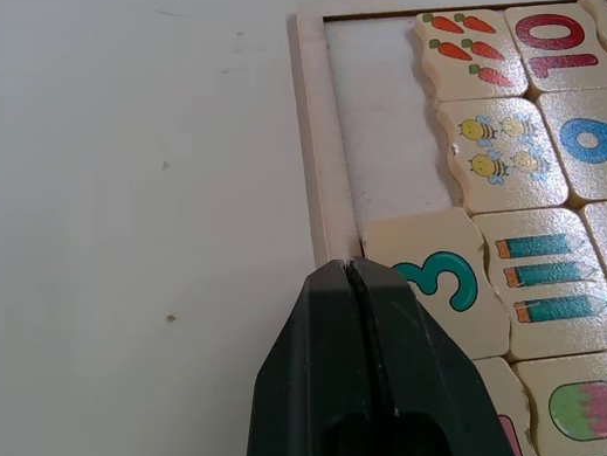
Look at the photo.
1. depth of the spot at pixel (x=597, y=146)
Approximately 0.124 meters
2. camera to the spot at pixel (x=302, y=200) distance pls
Approximately 0.121 meters
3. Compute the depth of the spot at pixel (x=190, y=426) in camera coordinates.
Approximately 0.097 meters
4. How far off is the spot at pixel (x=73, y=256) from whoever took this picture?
Approximately 0.114 meters
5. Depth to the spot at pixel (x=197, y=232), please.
Approximately 0.117 meters
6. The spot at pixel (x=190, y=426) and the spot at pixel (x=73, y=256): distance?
Approximately 0.051 meters
